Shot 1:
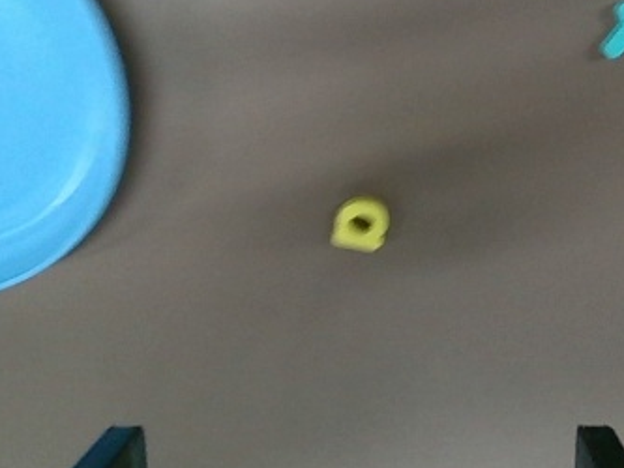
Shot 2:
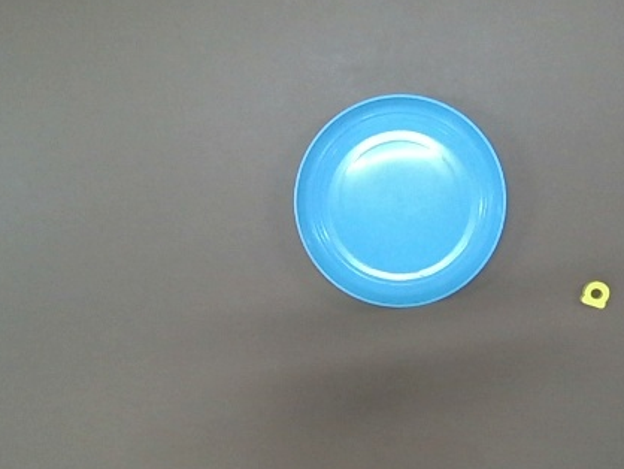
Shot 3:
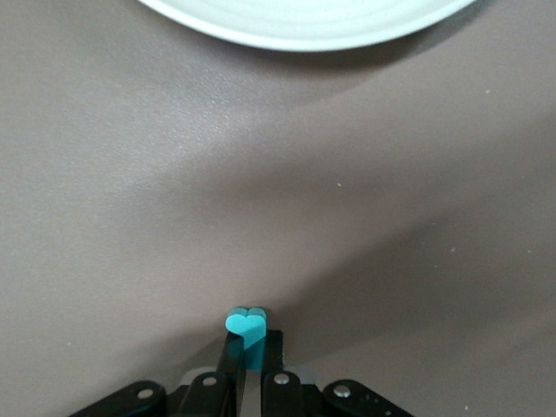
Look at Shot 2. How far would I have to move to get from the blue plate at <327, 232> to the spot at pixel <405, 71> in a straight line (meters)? 0.168
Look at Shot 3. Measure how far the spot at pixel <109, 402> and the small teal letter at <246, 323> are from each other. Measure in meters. 0.057
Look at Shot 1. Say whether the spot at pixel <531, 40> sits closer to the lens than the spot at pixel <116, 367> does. Yes
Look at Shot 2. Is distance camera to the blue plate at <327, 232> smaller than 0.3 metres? No
